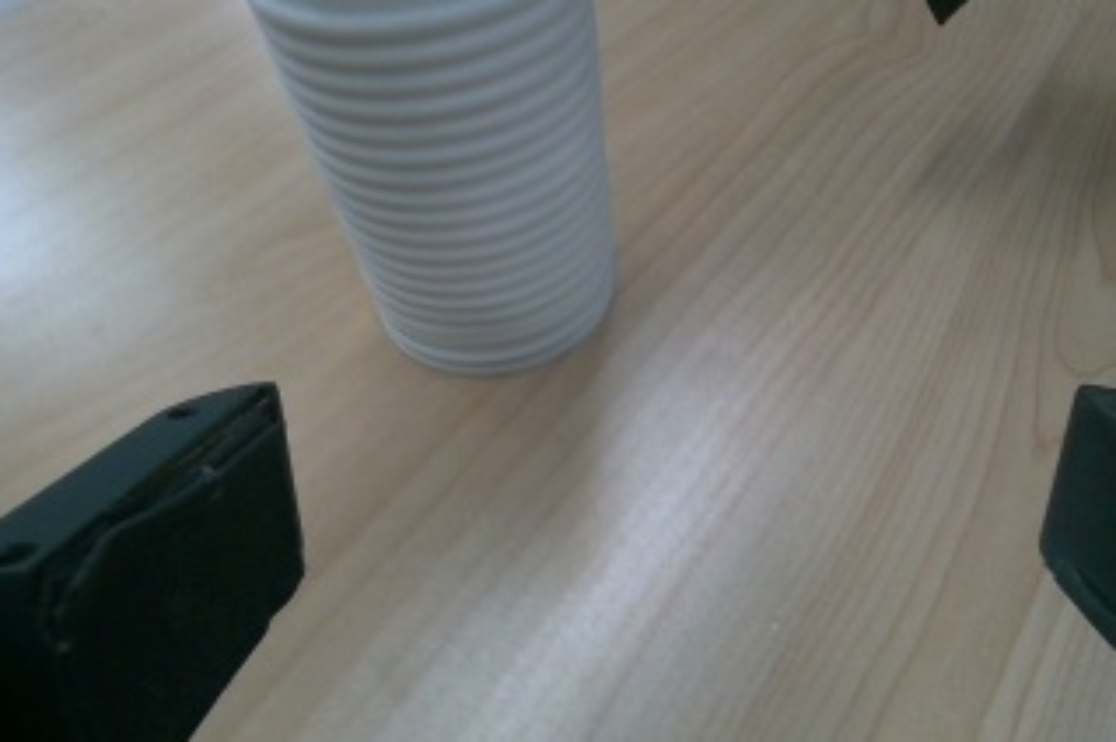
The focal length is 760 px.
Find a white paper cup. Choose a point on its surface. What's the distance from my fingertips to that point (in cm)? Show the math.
Where the fingertips would meet: pixel (687, 470), depth ≈ 11.4 cm
White paper cup: pixel (446, 89), depth ≈ 14.8 cm
Forward = object depth - fingertip depth = 14.8 - 11.4 = 3.4 cm
Right of the fingertips ≈ -4.4 cm
Down from the fingertips ≈ -7.2 cm
Distance = √(forward² + right² + down²) = √(3.4² + (-4.4)² + (-7.2)²) = 9.1 cm
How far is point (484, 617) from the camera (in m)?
0.171
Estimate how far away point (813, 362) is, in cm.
21.1
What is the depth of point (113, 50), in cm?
34.3
